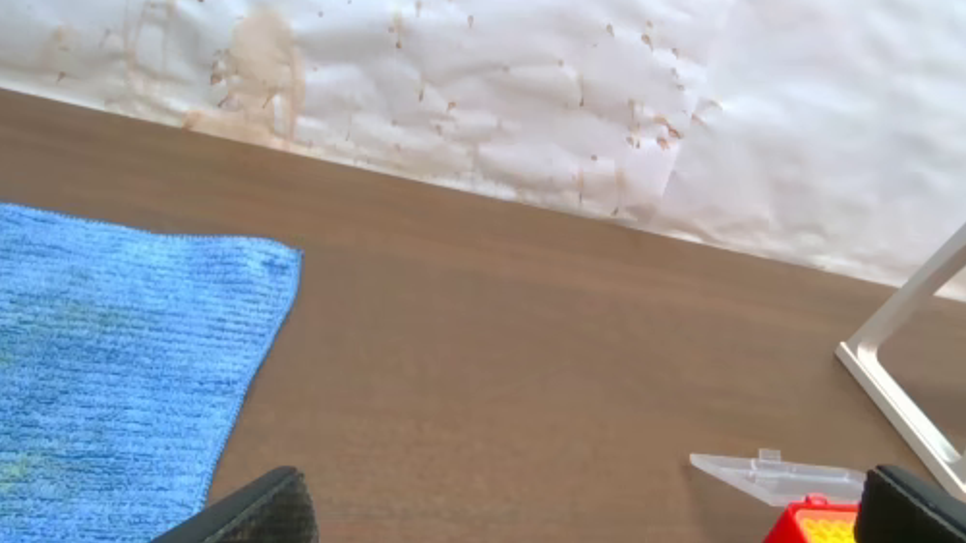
If the cloth at (82, 370) were pushed directly toward the centre of the photo, which way would it move in the image, left or right? Format: JSON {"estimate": "right"}
Suppose the image is mirrored so that its left and right trade places. Is the cloth at (82, 370) then on the right or left side? Format: JSON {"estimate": "right"}
